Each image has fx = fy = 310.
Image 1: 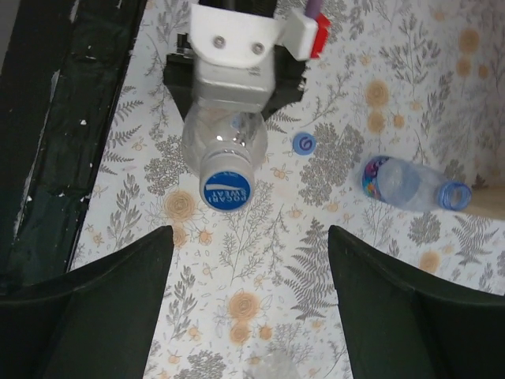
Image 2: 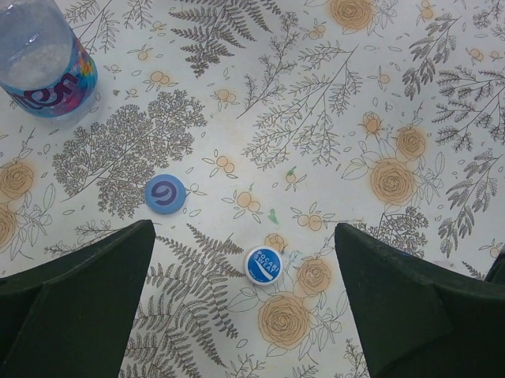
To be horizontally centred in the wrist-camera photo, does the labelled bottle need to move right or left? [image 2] right
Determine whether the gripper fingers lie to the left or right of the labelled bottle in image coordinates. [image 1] left
